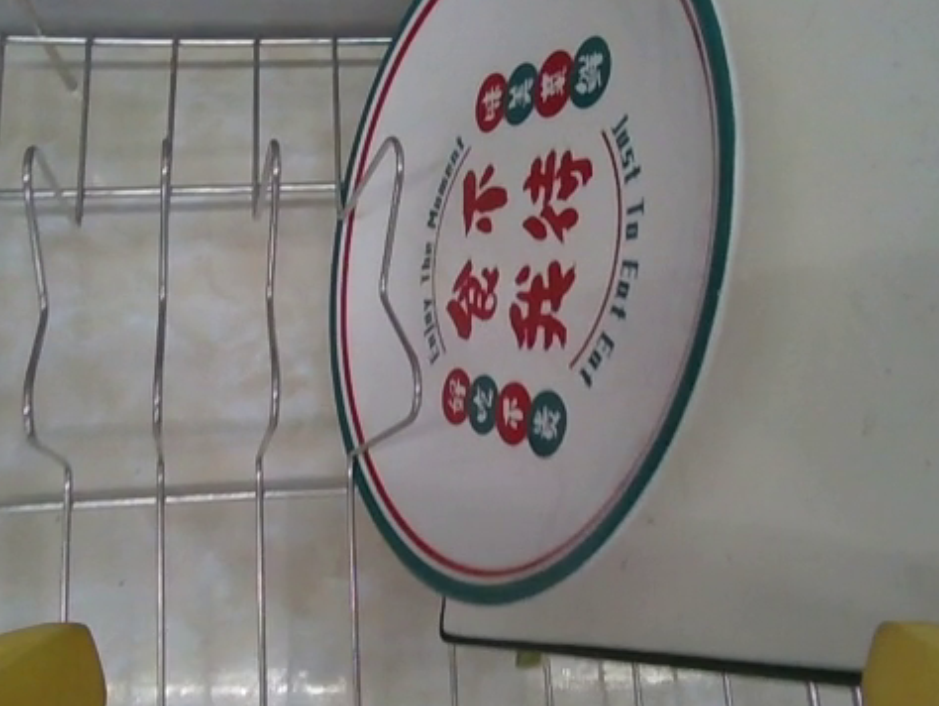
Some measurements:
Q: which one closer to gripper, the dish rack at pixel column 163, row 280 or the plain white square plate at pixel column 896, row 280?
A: The plain white square plate.
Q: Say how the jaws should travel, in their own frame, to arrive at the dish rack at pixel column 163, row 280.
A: Left 11.8 cm; down 2.5 cm; forward 20.9 cm.
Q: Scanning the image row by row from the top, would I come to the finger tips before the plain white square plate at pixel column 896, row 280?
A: No.
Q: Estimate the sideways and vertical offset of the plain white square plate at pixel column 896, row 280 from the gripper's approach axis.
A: Right 7.3 cm; up 2.7 cm.
